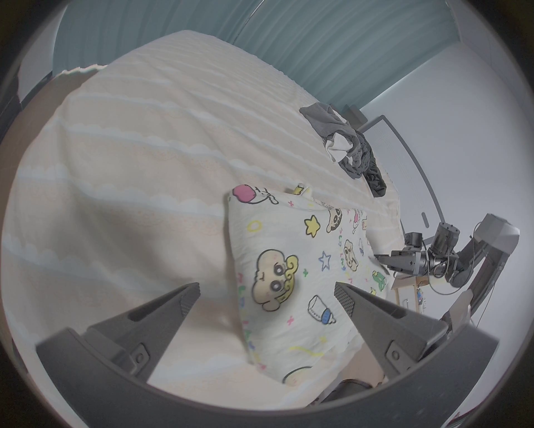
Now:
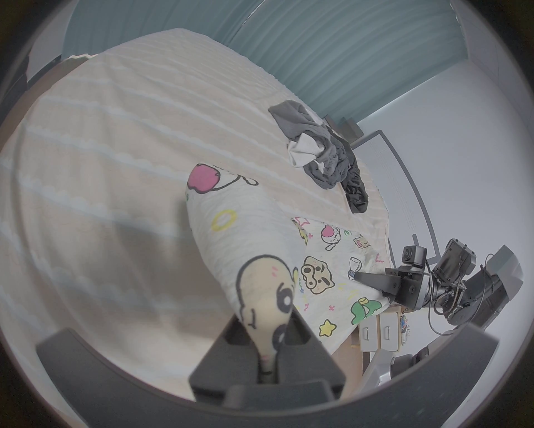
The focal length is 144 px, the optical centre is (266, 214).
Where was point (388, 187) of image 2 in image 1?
[395, 170]
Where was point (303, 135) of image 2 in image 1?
[336, 134]
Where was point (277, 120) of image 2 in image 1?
[310, 121]
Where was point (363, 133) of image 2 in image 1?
[367, 119]
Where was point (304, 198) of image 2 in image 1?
[346, 189]
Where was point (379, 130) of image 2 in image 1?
[382, 115]
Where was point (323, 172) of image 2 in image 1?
[352, 165]
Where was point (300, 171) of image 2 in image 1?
[337, 166]
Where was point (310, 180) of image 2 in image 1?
[344, 173]
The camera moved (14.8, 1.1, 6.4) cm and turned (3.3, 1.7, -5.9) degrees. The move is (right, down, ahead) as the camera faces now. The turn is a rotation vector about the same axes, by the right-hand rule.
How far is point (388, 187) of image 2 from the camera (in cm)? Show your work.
Match in image 1: (395, 170)
Lens distortion: too large to triangulate
Estimated depth ≈ 115.4 cm
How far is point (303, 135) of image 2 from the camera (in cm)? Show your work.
Match in image 1: (336, 134)
Lens distortion: too large to triangulate
Estimated depth ≈ 39.5 cm
